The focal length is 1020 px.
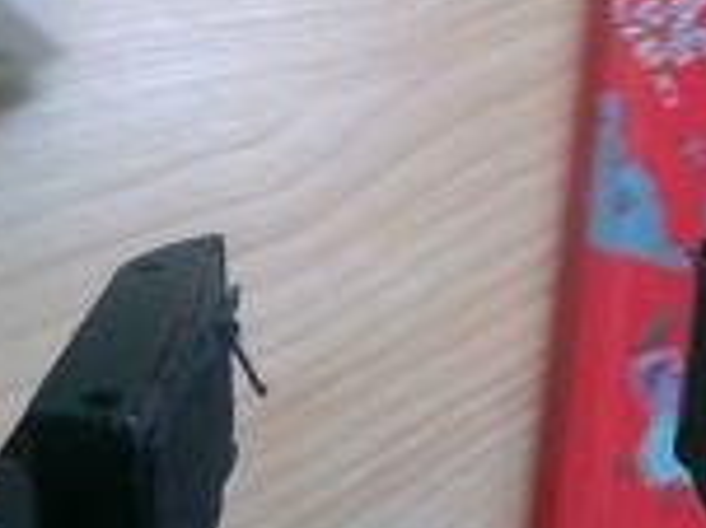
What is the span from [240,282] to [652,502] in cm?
10.0

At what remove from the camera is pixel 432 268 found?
0.210 metres

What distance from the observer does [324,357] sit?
0.194 meters

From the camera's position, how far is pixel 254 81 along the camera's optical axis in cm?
19.8

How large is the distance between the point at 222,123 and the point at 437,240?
2.02 inches

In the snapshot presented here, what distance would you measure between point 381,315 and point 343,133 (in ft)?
0.123

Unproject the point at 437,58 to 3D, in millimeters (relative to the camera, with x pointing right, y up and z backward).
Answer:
(18, 44, -221)

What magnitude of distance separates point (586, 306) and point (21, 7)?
12.8 centimetres

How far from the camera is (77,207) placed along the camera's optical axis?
176 millimetres

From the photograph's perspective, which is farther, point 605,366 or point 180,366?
point 605,366

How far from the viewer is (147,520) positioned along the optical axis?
7.4cm

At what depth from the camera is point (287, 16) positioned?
20.4 cm

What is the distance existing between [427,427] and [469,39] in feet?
0.285

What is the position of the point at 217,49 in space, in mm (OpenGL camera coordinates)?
(-26, 41, -195)

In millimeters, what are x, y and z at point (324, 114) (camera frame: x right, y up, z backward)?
(-6, 30, -204)

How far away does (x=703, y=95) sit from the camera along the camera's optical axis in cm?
24.5

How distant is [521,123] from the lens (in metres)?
0.230

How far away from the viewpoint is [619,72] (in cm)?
23.3

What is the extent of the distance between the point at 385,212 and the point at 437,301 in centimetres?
2.1
